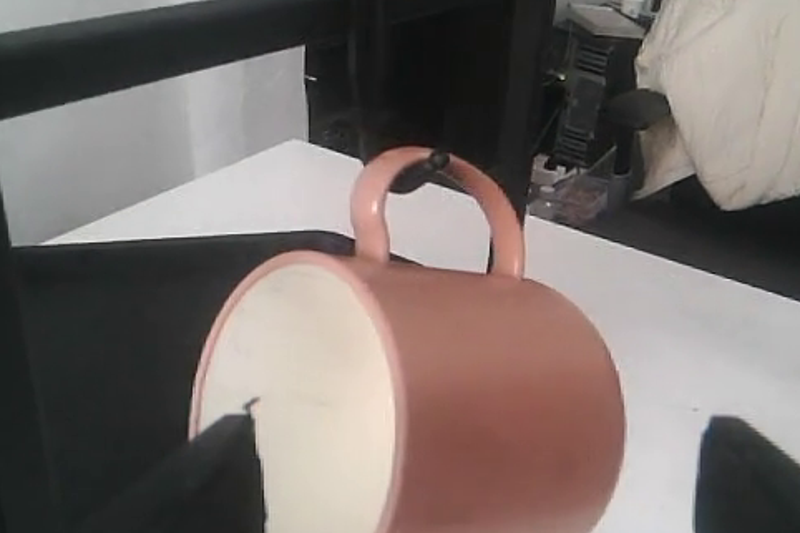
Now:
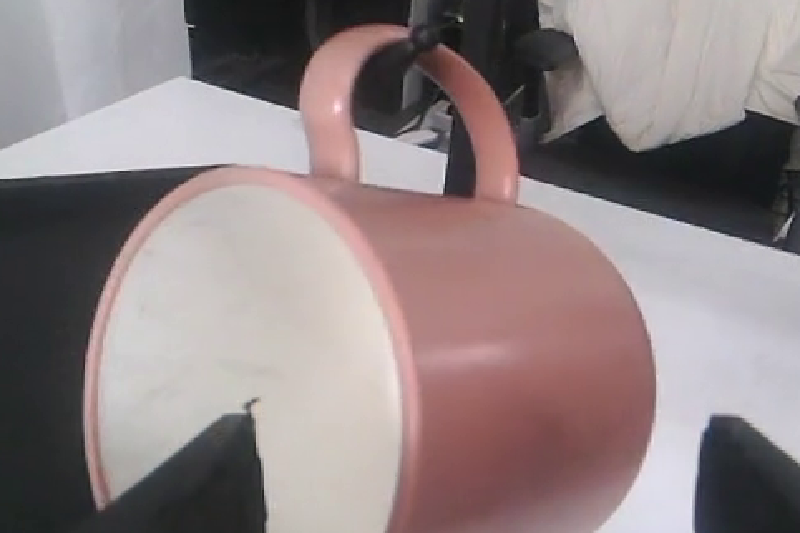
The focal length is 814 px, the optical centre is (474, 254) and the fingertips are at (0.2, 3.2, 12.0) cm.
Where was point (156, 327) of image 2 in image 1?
[244, 365]
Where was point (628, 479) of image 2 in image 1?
[599, 508]
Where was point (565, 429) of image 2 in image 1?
[535, 458]
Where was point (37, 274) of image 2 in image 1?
[162, 319]
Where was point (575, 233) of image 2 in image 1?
[566, 303]
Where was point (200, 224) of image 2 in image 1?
[276, 291]
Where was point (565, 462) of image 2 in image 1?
[534, 486]
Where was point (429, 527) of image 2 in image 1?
[416, 523]
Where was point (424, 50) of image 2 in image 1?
[439, 168]
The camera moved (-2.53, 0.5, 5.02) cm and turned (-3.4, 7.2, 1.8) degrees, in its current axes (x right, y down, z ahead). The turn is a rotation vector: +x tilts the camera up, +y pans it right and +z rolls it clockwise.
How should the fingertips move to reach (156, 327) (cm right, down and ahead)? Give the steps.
Match in image 1: (244, 365)
Lens distortion: small
With the camera's turn undone = (244, 365) rotated by (3.4, -7.2, -1.8) degrees = (134, 329)
Shift in x = 134 - 156 = -22 px
Pixels from centre = 134 - 474 = -340 px
Depth = (focal length * move right - pixels from centre * move ahead) / shift = (814 * (-2.53) - (-340) * 5.02) / (-22) = (-2059.42 - (-1706.8)) / (-22) = -352.62 / (-22) = 16.0 cm
Right of the camera = (x - centre x) * depth / focal length = (156 - 474) * 16.0 / 814 = -6.3 cm
Down from the camera = (y - centre y) * depth / focal length = (327 - 254) * 16.0 / 814 = 1.4 cm
From the fingertips = (right, down, depth) - fingertips = (-6.3, 1.4, 16.0) - (0.2, 3.2, 12.0) = (-6.5, -1.8, 4.0) cm
Between the fingers? no
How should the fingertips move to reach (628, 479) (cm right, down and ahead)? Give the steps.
Match in image 1: (599, 508)
Lens distortion: small
With the camera's turn undone = (599, 508) rotated by (3.4, -7.2, -1.8) degrees = (501, 451)
Shift in x = 501 - 628 = -127 px
Pixels from centre = 501 - 474 = 27 px
Depth = (focal length * move right - pixels from centre * move ahead) / shift = (814 * (-2.53) - 27 * 5.02) / (-127) = (-2059.42 - 135.54) / (-127) = -2194.96 / (-127) = 17.3 cm
Right of the camera = (x - centre x) * depth / focal length = (628 - 474) * 17.3 / 814 = 3.3 cm
Down from the camera = (y - centre y) * depth / focal length = (479 - 254) * 17.3 / 814 = 4.8 cm
From the fingertips = (right, down, depth) - fingertips = (3.3, 4.8, 17.3) - (0.2, 3.2, 12.0) = (3.1, 1.6, 5.3) cm
Between the fingers? no
